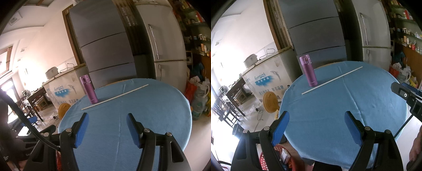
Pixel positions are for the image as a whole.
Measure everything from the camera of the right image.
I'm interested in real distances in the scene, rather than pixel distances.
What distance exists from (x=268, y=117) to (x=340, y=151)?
4.664ft

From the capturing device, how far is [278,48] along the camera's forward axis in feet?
4.43

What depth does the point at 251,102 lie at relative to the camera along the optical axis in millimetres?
1865

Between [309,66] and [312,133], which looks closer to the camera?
[312,133]

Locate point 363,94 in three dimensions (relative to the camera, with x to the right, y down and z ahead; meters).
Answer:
(0.252, 0.024, 0.381)

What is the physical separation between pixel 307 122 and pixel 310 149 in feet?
0.41

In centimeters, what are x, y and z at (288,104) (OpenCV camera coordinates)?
(-17.0, 8.6, 46.9)

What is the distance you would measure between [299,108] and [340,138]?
10.36 inches

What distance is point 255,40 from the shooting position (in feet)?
3.94

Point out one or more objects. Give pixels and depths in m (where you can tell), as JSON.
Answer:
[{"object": "long thin white stick", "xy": [331, 80], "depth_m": 0.556}, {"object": "white chest freezer", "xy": [266, 77], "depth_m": 1.095}, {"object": "rice cooker", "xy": [250, 60], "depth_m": 0.985}, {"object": "blue cloth", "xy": [362, 111], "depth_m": 0.307}, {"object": "purple flask", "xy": [309, 71], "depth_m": 0.491}, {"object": "dark wooden table", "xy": [236, 89]}]

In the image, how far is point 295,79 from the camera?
4.060 ft

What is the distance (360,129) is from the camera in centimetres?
7.0

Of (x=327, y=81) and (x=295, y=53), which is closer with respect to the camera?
(x=327, y=81)

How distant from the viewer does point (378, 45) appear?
664mm

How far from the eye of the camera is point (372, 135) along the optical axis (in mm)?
57

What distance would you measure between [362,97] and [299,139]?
36.2cm

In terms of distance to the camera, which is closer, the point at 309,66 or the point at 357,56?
the point at 309,66

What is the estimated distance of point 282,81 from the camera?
113.3 centimetres
